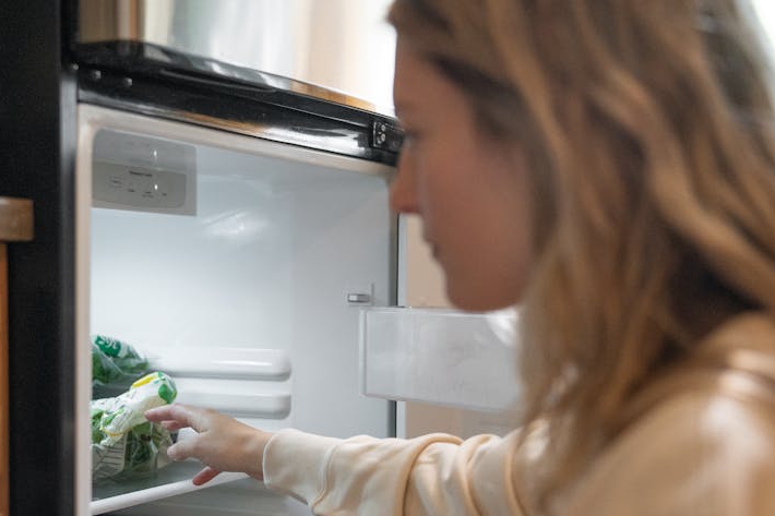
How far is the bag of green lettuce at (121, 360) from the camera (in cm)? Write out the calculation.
Opposite edges: (92, 363), (149, 363)
Physical size ≈ 8.6 cm
Apparent size = 149 - 92 = 57 px
Focal length ≈ 950 px
Distance = focal length × physical size / apparent size = 950 × 8.6 / 57 = 143.3 cm
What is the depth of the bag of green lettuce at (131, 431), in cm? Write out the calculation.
Opposite edges: (135, 380), (135, 476)
Physical size ≈ 13.0 cm
Apparent size = 476 - 380 = 96 px
Distance = focal length × physical size / apparent size = 950 × 13.0 / 96 = 128.6 cm
